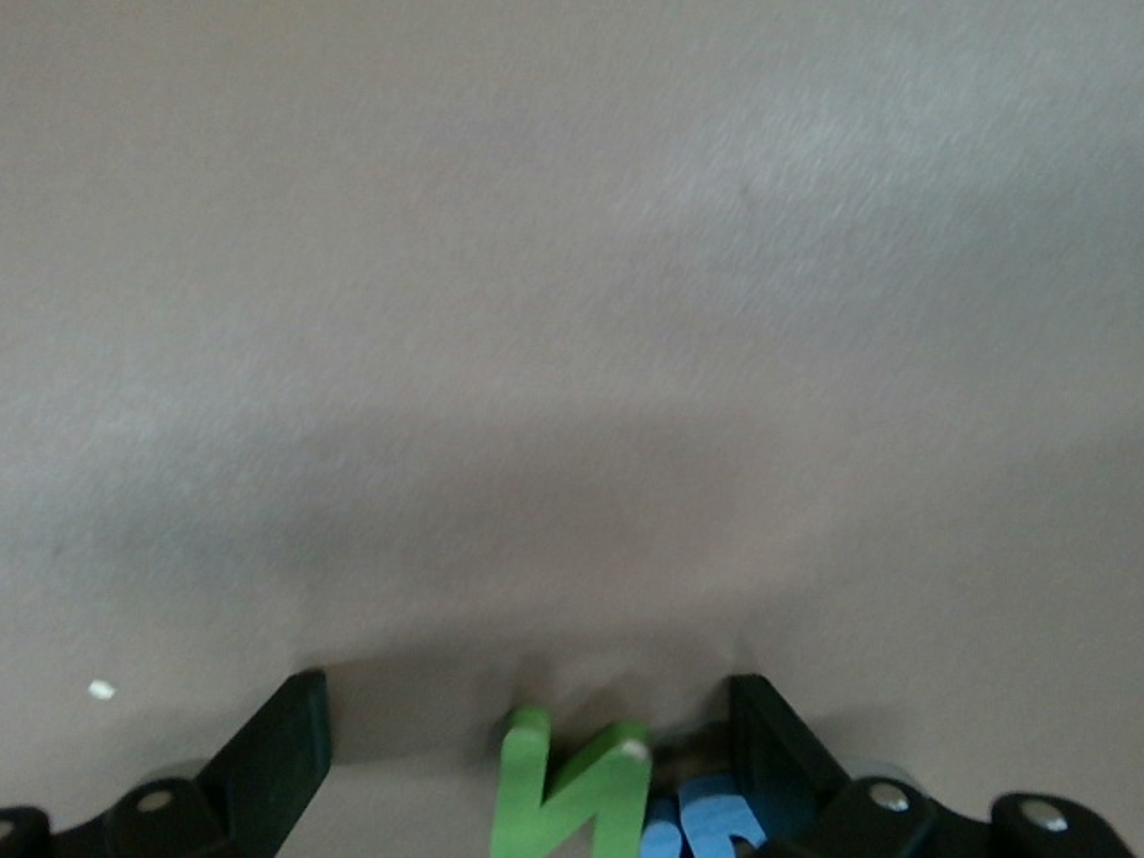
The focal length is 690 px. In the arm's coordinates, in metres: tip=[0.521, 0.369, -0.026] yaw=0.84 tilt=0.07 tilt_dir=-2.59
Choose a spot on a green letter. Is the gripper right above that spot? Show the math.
Green letter: pixel (569, 790)
Where the gripper would land: (530, 683)
Error right in the picture ≈ 0.012 m
Error up in the picture ≈ -0.010 m
Picture right, in the arm's axes = (cos(yaw), sin(yaw)) = (cos(0.84), sin(0.84)) = (0.667, 0.745)
Picture up, in the arm's axes = (-sin(yaw), cos(yaw)) = (-0.745, 0.667)
Move = error right · picture right + error up · picture up = 0.012 · (0.667, 0.745) + (-0.010) · (-0.745, 0.667) = (0.015, 0.002) m
New position = tip + move = (0.521, 0.369) + (0.015, 0.002) = (0.536, 0.371) m
Length of the move = √(0.015² + 0.002²) = 0.015 m
Lined up (within 0.02 m)? 0.015 < 0.02, so yes
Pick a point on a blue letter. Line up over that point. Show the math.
Blue letter: pixel (706, 832)
Where the gripper would land: (530, 683)
Error right in the picture ≈ 0.039 m
Error up in the picture ≈ -0.018 m
Picture right, in the arm's axes = (cos(yaw), sin(yaw)) = (cos(0.84), sin(0.84)) = (0.667, 0.745)
Picture up, in the arm's axes = (-sin(yaw), cos(yaw)) = (-0.745, 0.667)
Move = error right · picture right + error up · picture up = 0.039 · (0.667, 0.745) + (-0.018) · (-0.745, 0.667) = (0.039, 0.017) m
New position = tip + move = (0.521, 0.369) + (0.039, 0.017) = (0.560, 0.386) m
Length of the move = √(0.039² + 0.017²) = 0.043 m
Lined up to begin with (within 0.02 m)? 0.043 ≥ 0.02, so no
